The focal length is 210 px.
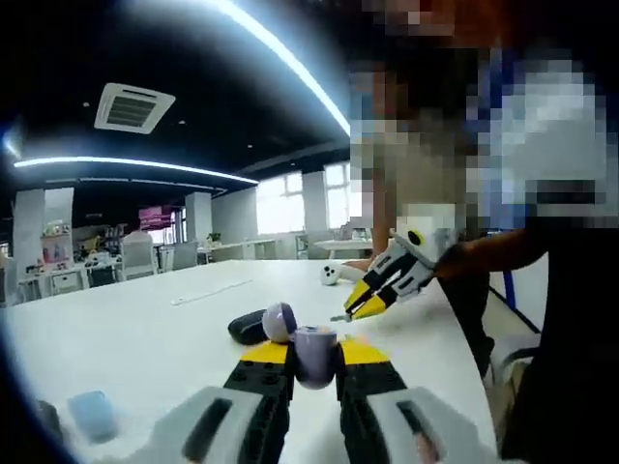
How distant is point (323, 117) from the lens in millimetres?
2821

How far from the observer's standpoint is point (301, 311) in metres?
0.377

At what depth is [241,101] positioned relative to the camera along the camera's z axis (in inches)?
80.97

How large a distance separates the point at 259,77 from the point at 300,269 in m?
2.278

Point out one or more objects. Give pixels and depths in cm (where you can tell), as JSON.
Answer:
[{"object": "ceiling air vent", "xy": [133, 106]}, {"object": "pink sign", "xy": [155, 217], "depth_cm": 242.1}, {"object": "white table", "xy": [126, 319]}]

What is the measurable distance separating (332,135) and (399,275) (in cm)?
388.1

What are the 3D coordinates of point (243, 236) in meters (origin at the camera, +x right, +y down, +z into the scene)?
(-2.026, -0.258, 5.644)

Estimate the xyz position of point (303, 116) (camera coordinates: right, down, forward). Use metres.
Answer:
(-0.160, -2.018, 2.730)

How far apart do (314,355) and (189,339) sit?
268mm

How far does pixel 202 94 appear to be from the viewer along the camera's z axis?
5.487ft

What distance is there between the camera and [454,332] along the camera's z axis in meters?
0.218

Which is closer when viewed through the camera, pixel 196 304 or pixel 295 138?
pixel 196 304

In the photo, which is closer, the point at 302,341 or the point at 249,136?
the point at 302,341

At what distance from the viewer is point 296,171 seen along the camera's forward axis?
507.1 cm

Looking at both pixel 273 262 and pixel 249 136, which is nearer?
pixel 273 262

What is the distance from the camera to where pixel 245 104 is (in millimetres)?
2164

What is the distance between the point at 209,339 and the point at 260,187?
5653mm

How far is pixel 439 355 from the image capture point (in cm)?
18.0
